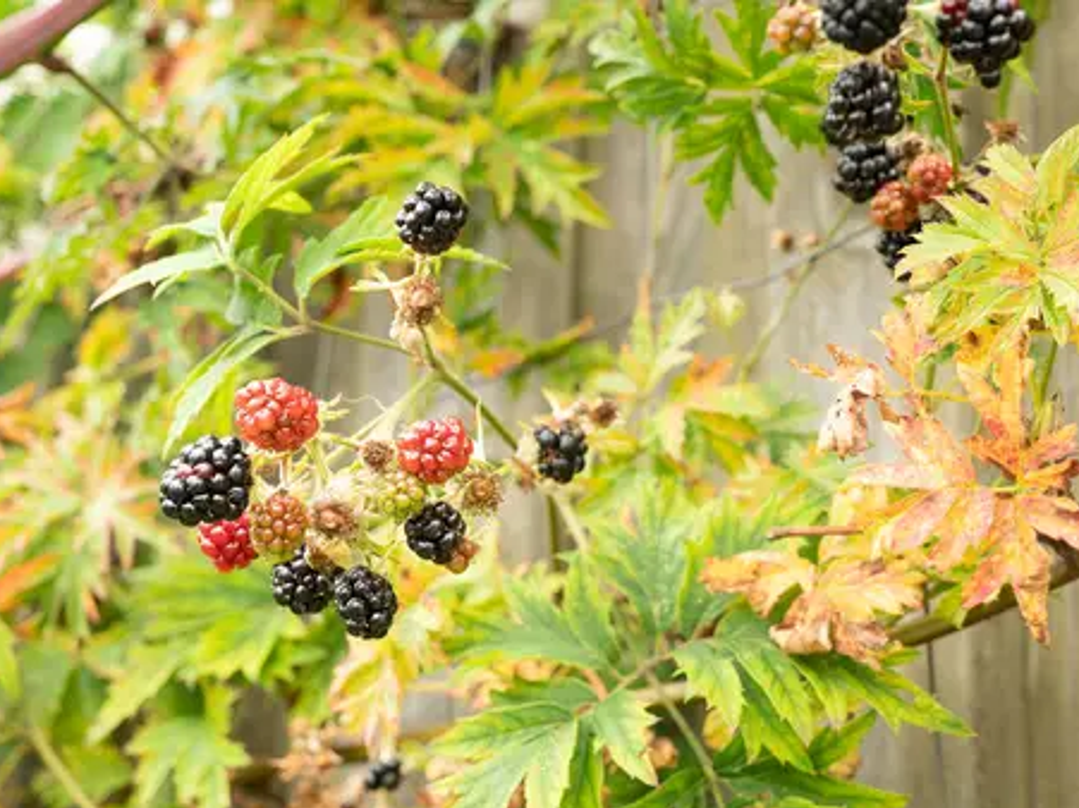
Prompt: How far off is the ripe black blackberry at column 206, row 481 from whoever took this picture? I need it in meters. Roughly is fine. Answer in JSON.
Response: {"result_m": 0.48}

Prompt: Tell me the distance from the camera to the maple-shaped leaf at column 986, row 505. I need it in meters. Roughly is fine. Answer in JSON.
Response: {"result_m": 0.48}

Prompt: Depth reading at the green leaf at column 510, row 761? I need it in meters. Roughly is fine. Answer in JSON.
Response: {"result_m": 0.53}

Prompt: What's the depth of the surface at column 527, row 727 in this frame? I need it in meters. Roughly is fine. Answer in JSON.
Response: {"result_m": 0.53}

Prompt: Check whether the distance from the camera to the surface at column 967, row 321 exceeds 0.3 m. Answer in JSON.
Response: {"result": true}

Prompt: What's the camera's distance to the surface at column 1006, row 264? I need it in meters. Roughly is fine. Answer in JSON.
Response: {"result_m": 0.48}

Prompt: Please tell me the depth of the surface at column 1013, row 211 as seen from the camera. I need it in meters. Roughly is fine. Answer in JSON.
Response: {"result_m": 0.49}

